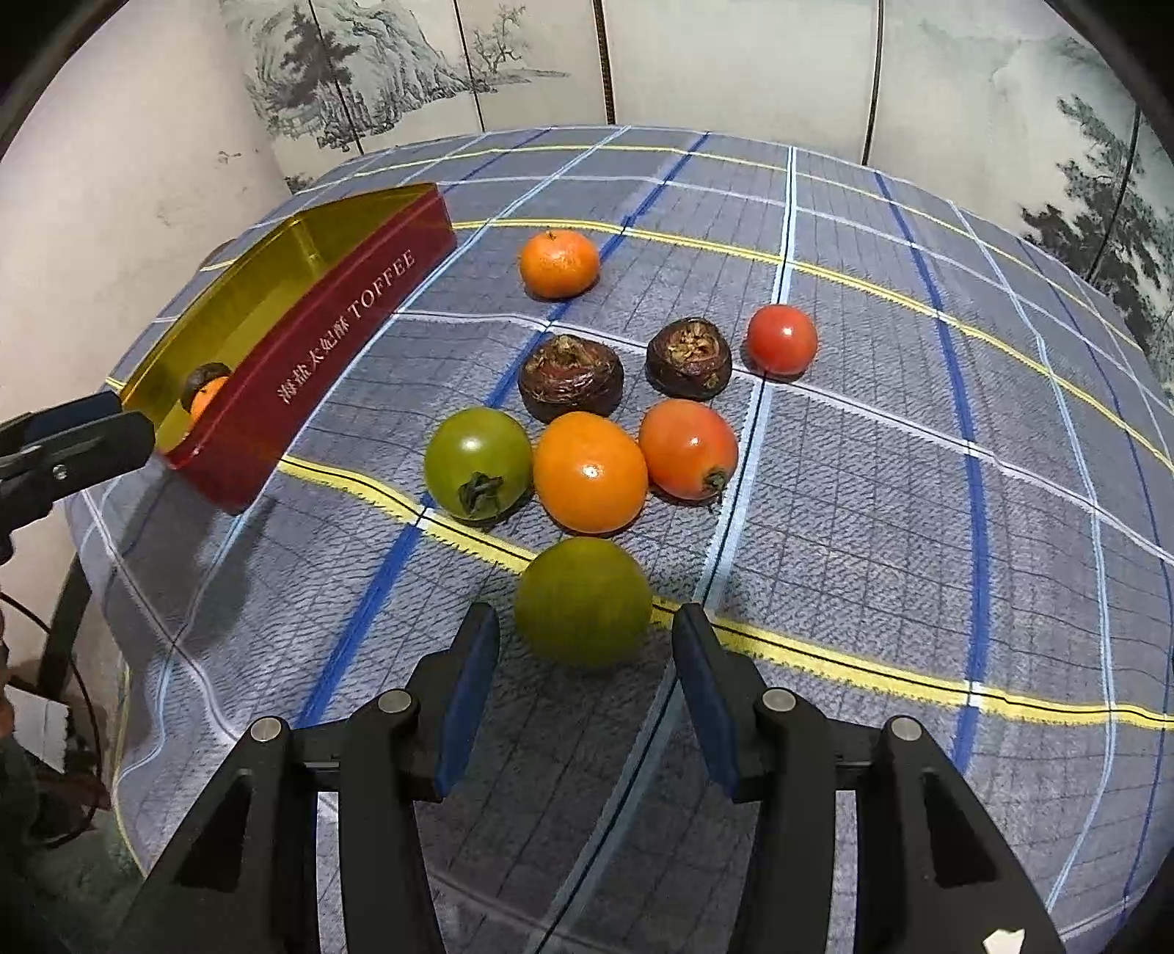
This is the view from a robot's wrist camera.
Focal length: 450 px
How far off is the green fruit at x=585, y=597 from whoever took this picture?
Approx. 10.7 cm.
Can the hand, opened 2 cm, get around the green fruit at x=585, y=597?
No.
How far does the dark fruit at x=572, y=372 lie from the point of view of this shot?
Approx. 16.0 cm.
